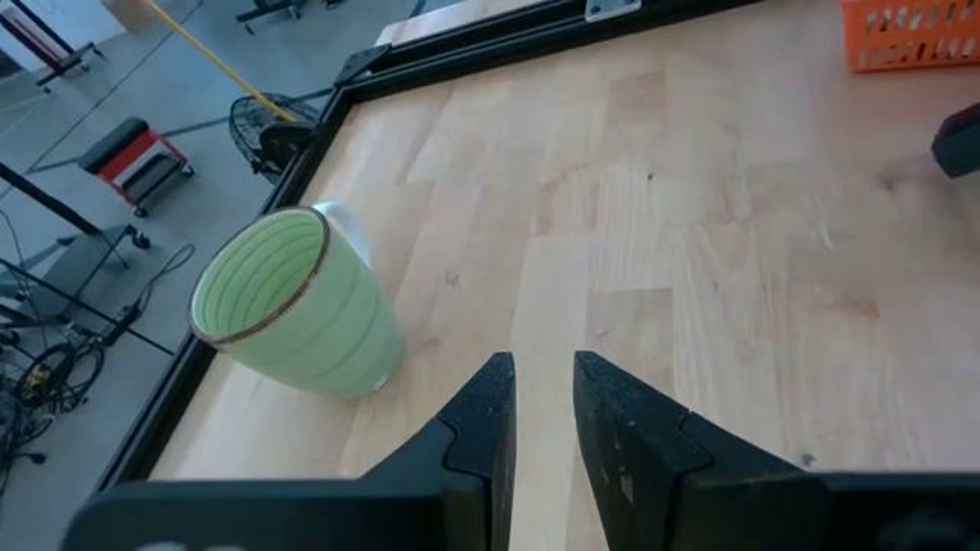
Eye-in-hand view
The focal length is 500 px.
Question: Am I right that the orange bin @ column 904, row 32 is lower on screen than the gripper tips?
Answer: No.

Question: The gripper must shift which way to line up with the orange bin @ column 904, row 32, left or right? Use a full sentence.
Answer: In the photo, the orange bin @ column 904, row 32 is found to the right of the gripper.

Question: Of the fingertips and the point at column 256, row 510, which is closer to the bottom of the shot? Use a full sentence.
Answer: The point at column 256, row 510 is nearer the bottom of the shot than the fingertips.

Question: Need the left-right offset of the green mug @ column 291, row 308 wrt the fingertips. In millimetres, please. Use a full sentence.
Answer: For the fingers to line up with the green mug @ column 291, row 308, the hand should shift 105 millimetres left.

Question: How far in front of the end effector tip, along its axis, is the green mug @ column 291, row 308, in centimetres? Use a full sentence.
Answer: Depth-wise, along the approach, the green mug @ column 291, row 308 lies in front of the fingers by 12 centimetres.

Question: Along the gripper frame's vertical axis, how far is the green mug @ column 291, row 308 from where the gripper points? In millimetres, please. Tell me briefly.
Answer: You'd move 36 millimetres down.

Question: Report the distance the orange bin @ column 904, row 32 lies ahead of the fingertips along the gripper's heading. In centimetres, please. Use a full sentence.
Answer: Along the tool axis, the orange bin @ column 904, row 32 sits beyond the tool tip by 23 centimetres.

